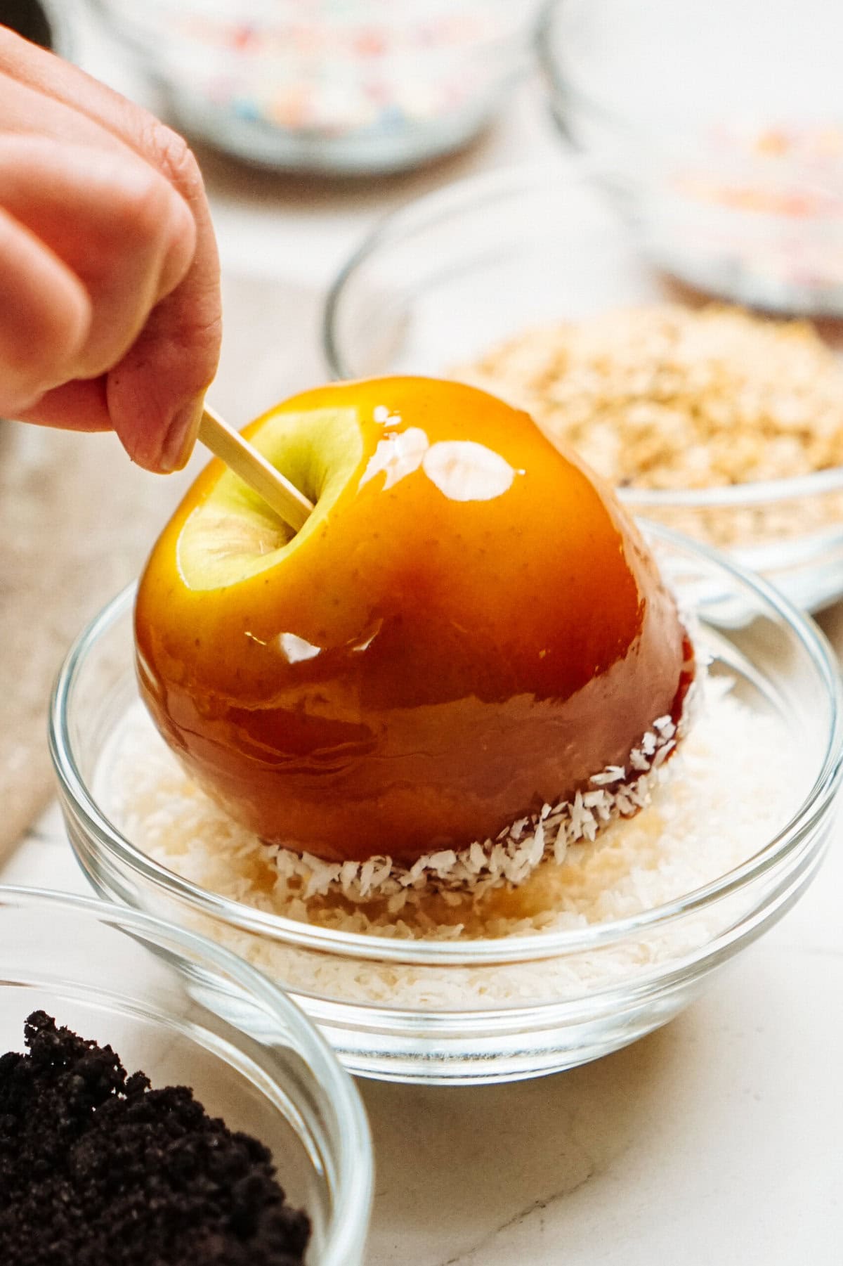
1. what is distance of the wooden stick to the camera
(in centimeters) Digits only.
31.8
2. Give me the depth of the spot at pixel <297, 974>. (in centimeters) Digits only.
31.8
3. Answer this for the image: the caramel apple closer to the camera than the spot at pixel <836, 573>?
Yes
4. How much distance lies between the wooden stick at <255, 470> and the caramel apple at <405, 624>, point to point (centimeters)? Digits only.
3.2
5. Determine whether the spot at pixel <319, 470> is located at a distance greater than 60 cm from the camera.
No
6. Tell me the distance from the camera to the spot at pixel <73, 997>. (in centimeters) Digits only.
32.9
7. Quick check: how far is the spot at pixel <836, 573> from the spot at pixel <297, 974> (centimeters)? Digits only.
17.2
